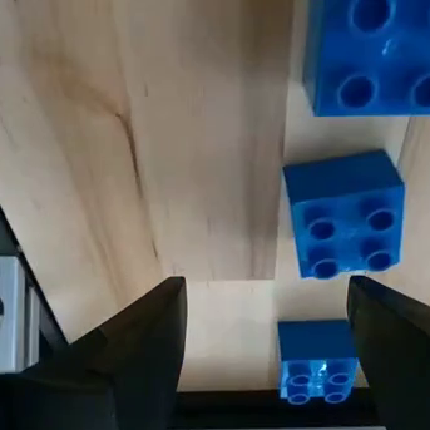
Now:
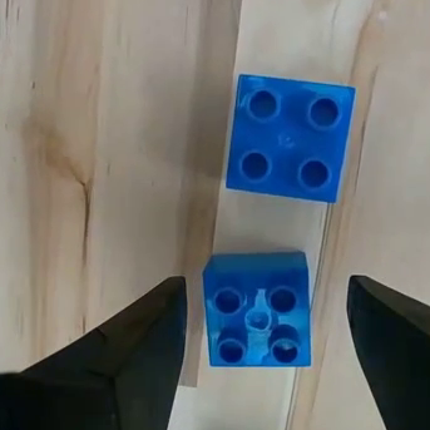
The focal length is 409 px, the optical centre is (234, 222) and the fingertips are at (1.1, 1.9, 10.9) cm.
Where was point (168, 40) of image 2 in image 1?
out of view
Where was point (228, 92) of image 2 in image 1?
out of view
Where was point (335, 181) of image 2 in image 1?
out of view
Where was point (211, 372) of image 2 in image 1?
[288, 267]
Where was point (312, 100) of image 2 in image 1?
out of view
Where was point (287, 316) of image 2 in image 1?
[384, 231]
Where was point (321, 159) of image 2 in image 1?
out of view
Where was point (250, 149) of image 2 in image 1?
[351, 73]
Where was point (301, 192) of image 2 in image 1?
[409, 111]
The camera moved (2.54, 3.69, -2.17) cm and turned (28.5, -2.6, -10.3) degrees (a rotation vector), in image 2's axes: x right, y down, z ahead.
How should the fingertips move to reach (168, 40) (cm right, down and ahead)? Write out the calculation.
Match in image 1: out of view, so can't triangulate
Depth by eye ≈ 12.7 cm
Right of the camera = (x − centre x) × depth ÷ focal length = (168 − 234) × 12.7 ÷ 409 = -2.0 cm
Down from the camera = (y − centre y) × depth ÷ focal length = (40 − 222) × 12.7 ÷ 409 = -5.7 cm
Offset = (right, down, depth) − fingertips = (-2.0, -5.7, 12.7) − (1.1, 1.9, 10.9) = (-3.1, -7.6, 1.8) cm
Is that point where the fingertips would close? no
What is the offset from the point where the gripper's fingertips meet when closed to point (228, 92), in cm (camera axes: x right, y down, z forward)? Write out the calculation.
Match in image 1: out of view, so can't triangulate
Depth by eye ≈ 12.8 cm
Right of the camera = (x − centre x) × depth ÷ focal length = (228 − 234) × 12.8 ÷ 409 = -0.2 cm
Down from the camera = (y − centre y) × depth ÷ focal length = (92 − 222) × 12.8 ÷ 409 = -4.1 cm
Offset = (right, down, depth) − fingertips = (-0.2, -4.1, 12.8) − (1.1, 1.9, 10.9) = (-1.3, -6.0, 1.9) cm
Is that point where the fingertips would close? no
